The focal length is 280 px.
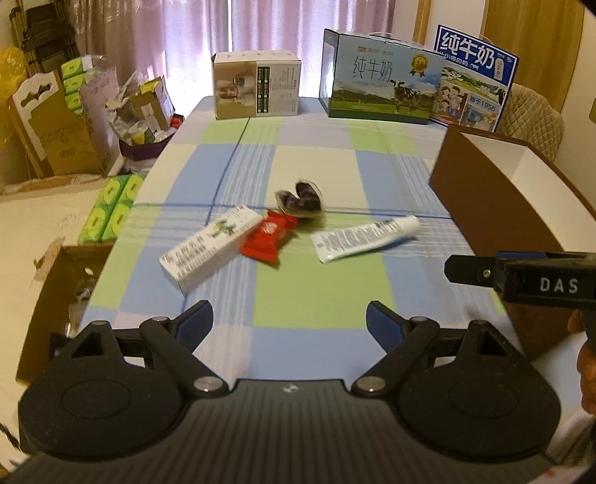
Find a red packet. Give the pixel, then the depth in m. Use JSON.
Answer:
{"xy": [269, 236], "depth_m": 0.303}

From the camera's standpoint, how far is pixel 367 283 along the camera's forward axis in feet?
0.962

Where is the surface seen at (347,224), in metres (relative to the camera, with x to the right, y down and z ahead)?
(0.073, -0.016, 0.355)

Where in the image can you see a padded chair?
[536, 119]

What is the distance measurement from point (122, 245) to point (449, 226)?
0.454 m

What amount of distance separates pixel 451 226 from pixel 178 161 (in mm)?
450

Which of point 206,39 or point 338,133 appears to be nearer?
point 338,133

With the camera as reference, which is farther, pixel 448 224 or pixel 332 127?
pixel 332 127

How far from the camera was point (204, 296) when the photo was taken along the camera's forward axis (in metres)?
0.270

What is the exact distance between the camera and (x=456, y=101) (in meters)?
0.568

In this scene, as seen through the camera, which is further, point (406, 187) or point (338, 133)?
point (338, 133)

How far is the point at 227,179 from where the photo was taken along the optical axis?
406 millimetres

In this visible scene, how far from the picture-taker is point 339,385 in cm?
6.0

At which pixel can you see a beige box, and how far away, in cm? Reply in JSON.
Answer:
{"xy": [257, 86], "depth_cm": 50.7}

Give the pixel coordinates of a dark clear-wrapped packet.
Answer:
(302, 197)

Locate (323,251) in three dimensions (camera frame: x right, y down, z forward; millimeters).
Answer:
(37, 16, 316)

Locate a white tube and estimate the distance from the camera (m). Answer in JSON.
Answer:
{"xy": [367, 238], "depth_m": 0.325}

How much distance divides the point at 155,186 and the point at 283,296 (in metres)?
0.268

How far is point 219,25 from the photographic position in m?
1.090

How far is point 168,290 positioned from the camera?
0.270m

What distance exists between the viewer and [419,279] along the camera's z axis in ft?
0.978

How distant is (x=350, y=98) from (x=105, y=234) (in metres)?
0.638
